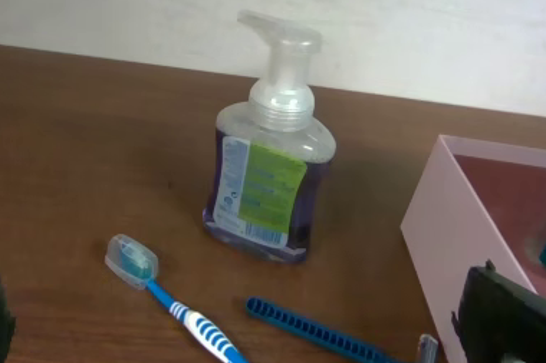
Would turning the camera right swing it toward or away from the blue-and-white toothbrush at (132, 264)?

away from

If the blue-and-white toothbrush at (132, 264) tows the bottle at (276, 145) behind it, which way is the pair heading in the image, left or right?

left

